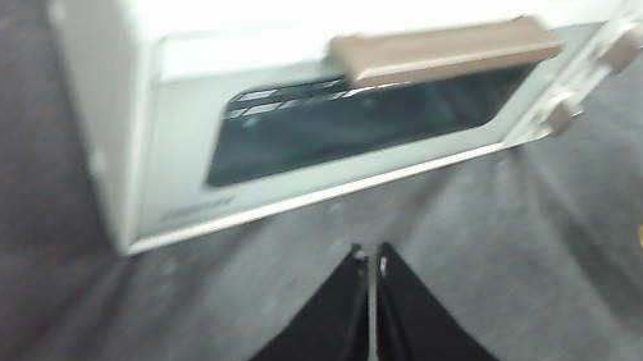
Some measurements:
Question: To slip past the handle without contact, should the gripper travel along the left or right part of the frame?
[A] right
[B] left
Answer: B

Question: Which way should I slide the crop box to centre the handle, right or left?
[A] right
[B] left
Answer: A

